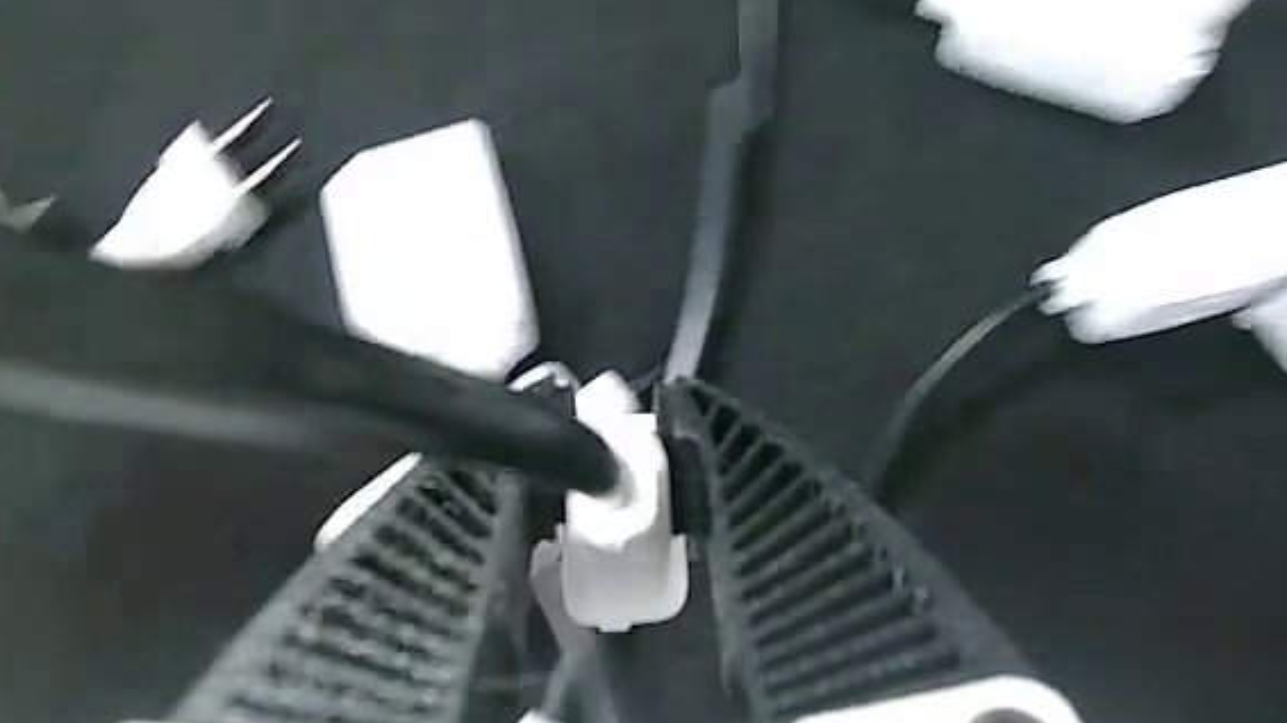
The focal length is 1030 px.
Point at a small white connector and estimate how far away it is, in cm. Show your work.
Position in the image: (196, 208)
Edge pixels: (158, 162), (254, 231)
Size in the image = √((254 - 158)² + (231 - 162)²) = 118 px
Real size ≈ 2.5 cm
Depth = focal length · real size / size in the image = 1030 · 2.5 / 118 = 21.8 cm
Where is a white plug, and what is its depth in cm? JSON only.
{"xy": [1101, 21], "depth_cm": 21.5}
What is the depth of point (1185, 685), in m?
0.19
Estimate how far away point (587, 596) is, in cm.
12.0
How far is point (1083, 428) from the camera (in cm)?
20.8
